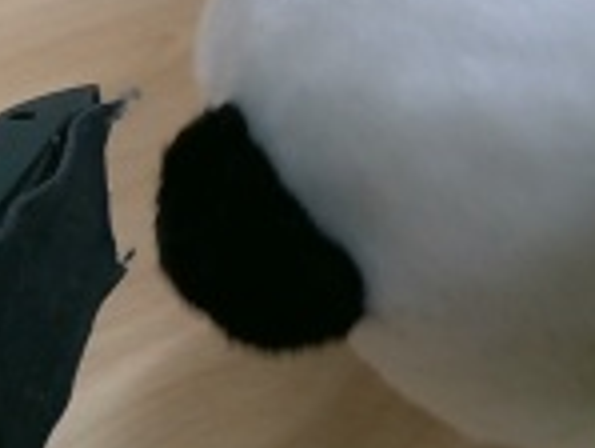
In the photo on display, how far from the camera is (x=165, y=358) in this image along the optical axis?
8.25 inches

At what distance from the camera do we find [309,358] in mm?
219

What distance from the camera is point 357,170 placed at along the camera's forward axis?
130mm

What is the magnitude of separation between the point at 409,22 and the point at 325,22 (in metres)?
0.014

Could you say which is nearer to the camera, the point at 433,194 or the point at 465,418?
the point at 433,194

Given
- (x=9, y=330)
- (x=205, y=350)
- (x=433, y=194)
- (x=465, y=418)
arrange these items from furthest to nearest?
1. (x=205, y=350)
2. (x=465, y=418)
3. (x=433, y=194)
4. (x=9, y=330)

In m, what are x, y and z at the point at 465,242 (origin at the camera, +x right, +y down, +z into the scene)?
(0.025, 0.002, 0.127)

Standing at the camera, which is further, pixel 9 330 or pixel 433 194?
pixel 433 194

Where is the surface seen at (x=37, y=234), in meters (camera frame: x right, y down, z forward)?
(-0.024, 0.001, 0.083)

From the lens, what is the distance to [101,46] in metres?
0.284

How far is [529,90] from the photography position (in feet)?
0.384

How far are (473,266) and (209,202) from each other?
42 mm

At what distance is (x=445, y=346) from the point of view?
0.141m

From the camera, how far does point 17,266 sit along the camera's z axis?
79mm

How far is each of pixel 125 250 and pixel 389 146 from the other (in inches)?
4.69

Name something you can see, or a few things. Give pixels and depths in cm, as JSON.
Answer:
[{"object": "black ear", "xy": [253, 242], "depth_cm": 13.9}]

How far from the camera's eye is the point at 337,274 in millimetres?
139

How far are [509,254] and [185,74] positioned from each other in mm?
180
